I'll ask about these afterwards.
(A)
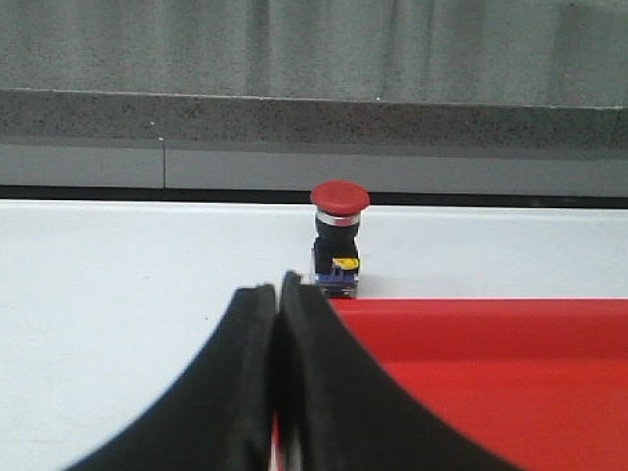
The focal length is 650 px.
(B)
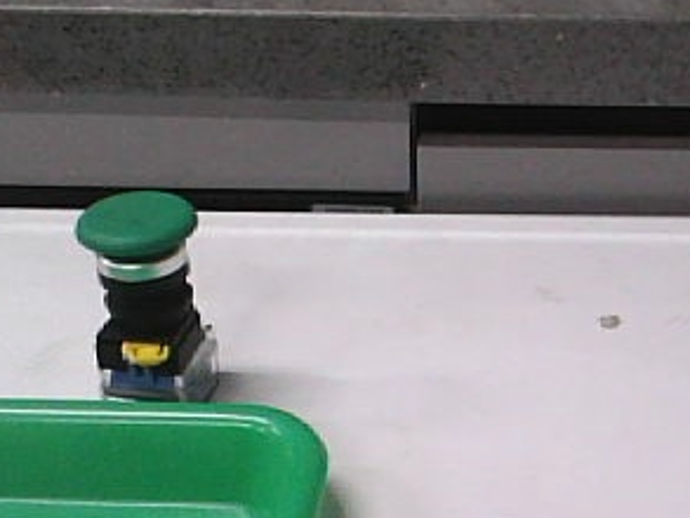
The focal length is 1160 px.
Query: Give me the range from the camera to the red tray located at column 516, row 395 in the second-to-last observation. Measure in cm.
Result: 38.8 centimetres, roughly.
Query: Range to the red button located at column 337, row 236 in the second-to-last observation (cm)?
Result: Close to 42.9 centimetres.
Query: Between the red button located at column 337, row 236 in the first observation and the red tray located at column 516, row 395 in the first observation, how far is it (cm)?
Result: Straight line: 13.8 centimetres.
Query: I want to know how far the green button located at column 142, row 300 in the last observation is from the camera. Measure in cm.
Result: The green button located at column 142, row 300 in the last observation sits about 38.6 centimetres away.
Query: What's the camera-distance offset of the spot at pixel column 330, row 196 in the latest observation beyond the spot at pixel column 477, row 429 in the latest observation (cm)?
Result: That's about 15.9 centimetres.
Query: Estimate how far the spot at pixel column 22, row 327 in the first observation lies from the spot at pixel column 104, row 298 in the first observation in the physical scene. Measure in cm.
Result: About 5.4 centimetres apart.
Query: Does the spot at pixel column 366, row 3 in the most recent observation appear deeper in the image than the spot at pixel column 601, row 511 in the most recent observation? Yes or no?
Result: Yes
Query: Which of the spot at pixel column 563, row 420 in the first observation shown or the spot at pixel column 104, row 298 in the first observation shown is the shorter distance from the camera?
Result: the spot at pixel column 563, row 420 in the first observation shown
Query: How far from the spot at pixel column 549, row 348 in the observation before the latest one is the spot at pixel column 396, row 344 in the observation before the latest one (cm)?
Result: I get 9.4 centimetres.
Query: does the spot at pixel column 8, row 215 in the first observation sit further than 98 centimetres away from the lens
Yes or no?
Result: No
